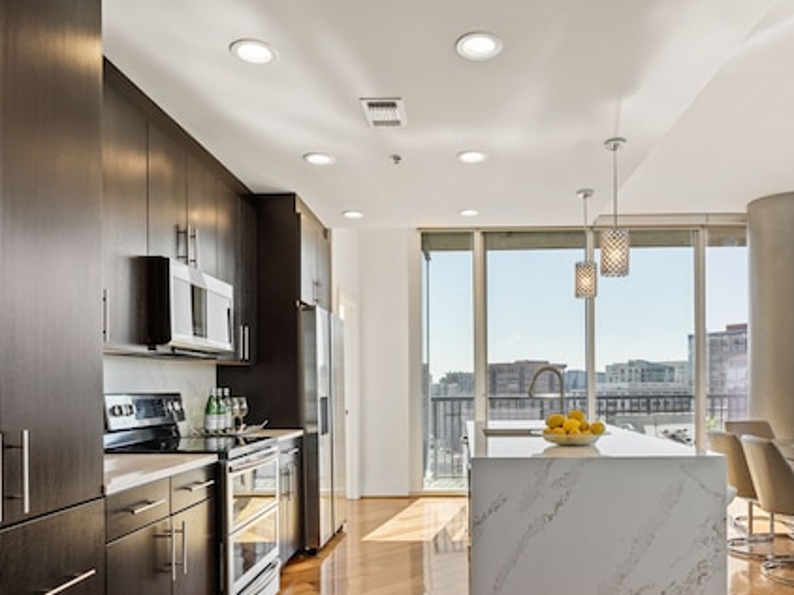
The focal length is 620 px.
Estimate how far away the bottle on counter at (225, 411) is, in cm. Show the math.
Edges: (223, 387), (228, 430)
Physical size ≈ 26.0 cm
Apparent size = √((228 - 223)² + (430 - 387)²) = 43 px
Distance from the camera = focal length × physical size / apparent size = 620 × 26.0 / 43 = 374.9 cm
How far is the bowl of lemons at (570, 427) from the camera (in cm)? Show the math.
Edges: (543, 427), (606, 427)
Physical size ≈ 28.2 cm
Apparent size = 606 - 543 = 63 px
Distance from the camera = focal length × physical size / apparent size = 620 × 28.2 / 63 = 277.5 cm
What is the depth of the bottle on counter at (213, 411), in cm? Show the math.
Edges: (215, 388), (213, 433)
Physical size ≈ 26.6 cm
Apparent size = √((215 - 213)² + (433 - 388)²) = 45 px
Distance from the camera = focal length × physical size / apparent size = 620 × 26.6 / 45 = 366.5 cm
